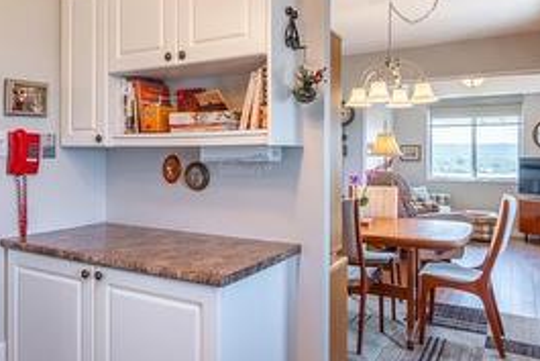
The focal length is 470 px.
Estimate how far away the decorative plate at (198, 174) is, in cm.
222.9
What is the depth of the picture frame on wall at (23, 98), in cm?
215.0
